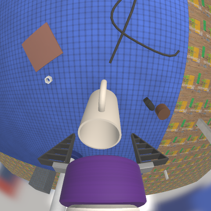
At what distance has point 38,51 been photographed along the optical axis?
19.5 centimetres

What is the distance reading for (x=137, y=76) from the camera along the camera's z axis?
22.5cm

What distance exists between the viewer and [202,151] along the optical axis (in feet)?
5.580

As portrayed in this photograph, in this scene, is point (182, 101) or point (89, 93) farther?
point (182, 101)

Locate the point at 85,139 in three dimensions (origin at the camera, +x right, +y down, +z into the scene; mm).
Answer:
(-34, 58, 178)

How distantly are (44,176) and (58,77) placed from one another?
1.986 meters

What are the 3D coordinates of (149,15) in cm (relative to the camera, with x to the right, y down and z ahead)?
(9.0, -17.9, 15.7)

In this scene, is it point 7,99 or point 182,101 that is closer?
point 7,99

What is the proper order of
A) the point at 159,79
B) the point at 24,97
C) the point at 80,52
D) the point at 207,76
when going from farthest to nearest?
the point at 207,76
the point at 24,97
the point at 159,79
the point at 80,52

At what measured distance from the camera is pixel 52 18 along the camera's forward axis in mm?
162

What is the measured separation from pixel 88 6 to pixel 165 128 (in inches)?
14.41

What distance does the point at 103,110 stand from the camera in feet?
0.523

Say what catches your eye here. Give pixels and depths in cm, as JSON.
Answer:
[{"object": "plug", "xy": [149, 103], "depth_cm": 23.8}, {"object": "cylinder", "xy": [162, 111], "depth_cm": 24.0}, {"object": "tile", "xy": [42, 47], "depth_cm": 19.1}, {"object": "nut", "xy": [47, 80], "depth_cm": 23.1}, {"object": "mug", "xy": [100, 129], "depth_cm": 22.1}]

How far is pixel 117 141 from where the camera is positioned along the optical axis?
17.0cm

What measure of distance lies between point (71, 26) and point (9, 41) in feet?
0.603

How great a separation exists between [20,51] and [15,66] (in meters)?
0.045

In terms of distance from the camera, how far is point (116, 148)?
342 millimetres

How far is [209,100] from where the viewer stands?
1.095 m
